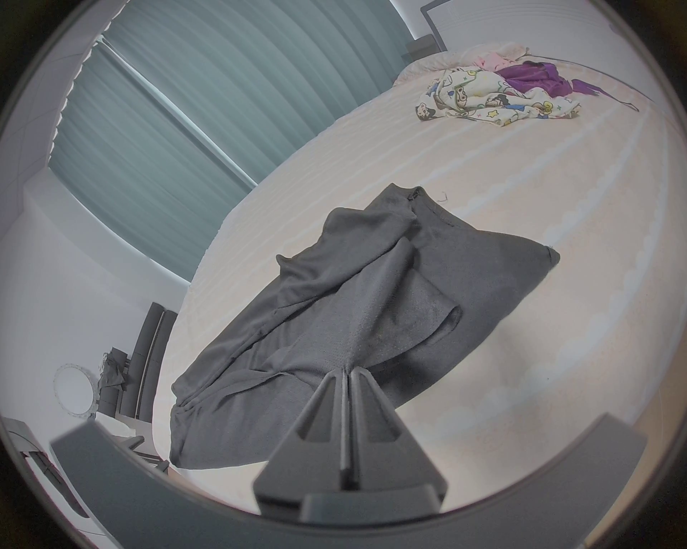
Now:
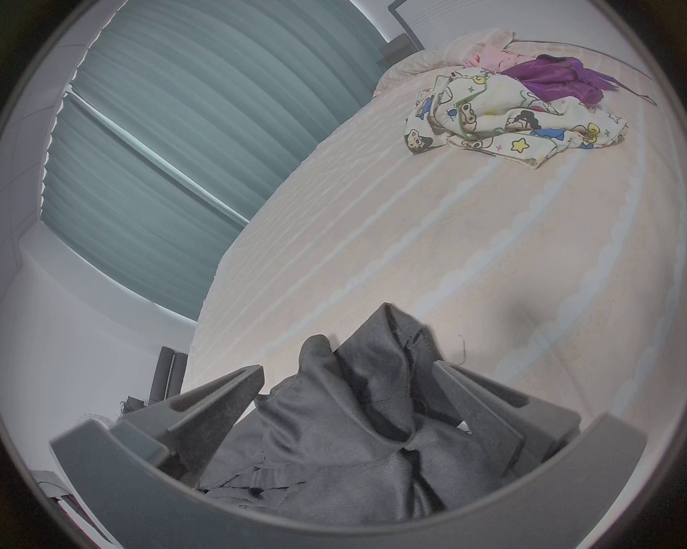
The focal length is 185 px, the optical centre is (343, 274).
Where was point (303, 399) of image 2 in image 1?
[325, 247]
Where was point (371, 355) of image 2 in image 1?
[384, 203]
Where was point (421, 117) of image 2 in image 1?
[429, 95]
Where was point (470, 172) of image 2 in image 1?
[457, 128]
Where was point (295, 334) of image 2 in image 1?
[317, 224]
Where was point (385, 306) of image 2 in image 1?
[392, 184]
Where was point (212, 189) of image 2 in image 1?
[228, 150]
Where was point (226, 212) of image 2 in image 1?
[237, 174]
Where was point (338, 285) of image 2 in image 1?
[357, 189]
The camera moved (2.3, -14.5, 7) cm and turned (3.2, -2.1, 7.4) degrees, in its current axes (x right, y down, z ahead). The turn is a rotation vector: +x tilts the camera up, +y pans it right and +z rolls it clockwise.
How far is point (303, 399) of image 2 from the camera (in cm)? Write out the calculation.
Same point in image 1: (325, 247)
Lens distortion: too large to triangulate
Estimated depth ≈ 16.4 cm
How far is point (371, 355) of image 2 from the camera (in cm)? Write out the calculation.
Same point in image 1: (384, 203)
Lens distortion: small
Without the rotation = (384, 203) rotated by (-3.2, 2.1, -7.4) degrees = (381, 209)
Parallax in y = 209 - 355 = -146 px
Pixels from centre = 209 - 274 = -65 px
Depth = (focal length · move down - pixels from centre · move ahead) / parallax = (185 · (-14.5) - (-65) · 7) / (-146) = (-2682.5 - (-455)) / (-146) = -2227.5 / (-146) = 15.3 cm
